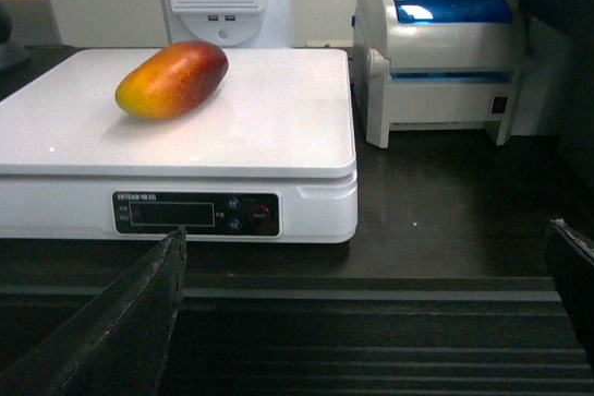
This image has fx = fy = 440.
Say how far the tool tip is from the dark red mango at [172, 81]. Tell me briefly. Roughly 31.7 cm.
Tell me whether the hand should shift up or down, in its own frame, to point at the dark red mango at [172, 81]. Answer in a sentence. Move the gripper down.
